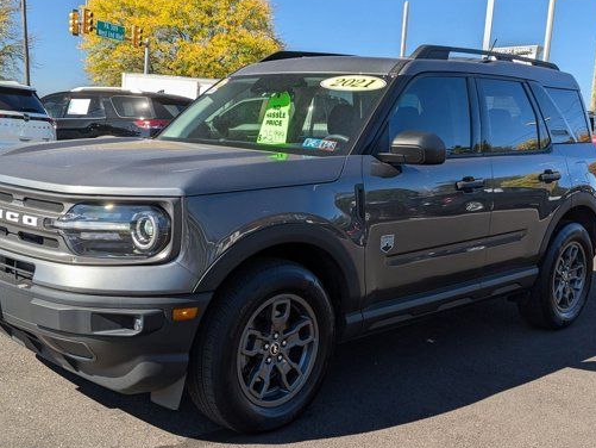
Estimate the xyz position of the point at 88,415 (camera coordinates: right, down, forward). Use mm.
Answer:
(-1038, 947, 3158)

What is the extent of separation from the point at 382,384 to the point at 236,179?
1.68 meters

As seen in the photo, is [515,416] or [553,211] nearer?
[515,416]

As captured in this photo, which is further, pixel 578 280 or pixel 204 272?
pixel 578 280

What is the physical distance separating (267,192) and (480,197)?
1.67m

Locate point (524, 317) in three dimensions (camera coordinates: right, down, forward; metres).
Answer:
(1.75, 0.73, 5.13)

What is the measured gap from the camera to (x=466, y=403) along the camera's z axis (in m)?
3.64

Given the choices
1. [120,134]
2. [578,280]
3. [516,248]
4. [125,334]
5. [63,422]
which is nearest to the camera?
[125,334]

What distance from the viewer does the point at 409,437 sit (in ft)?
10.5

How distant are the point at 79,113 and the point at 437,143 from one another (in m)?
11.0

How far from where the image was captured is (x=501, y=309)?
18.7 feet

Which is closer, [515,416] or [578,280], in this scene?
[515,416]

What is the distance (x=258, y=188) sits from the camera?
291cm

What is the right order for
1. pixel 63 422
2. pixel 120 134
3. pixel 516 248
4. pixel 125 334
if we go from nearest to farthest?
pixel 125 334, pixel 63 422, pixel 516 248, pixel 120 134

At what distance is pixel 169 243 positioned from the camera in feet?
8.58

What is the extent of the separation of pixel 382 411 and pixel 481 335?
173cm

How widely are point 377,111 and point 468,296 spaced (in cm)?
137

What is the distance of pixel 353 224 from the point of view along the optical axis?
3.28 m

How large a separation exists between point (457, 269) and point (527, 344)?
1166mm

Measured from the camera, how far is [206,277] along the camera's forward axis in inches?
105

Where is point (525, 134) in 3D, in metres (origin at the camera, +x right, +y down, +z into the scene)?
(1.58, -0.63, 4.62)

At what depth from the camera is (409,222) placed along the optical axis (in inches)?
140

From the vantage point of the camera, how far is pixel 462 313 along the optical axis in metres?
5.45
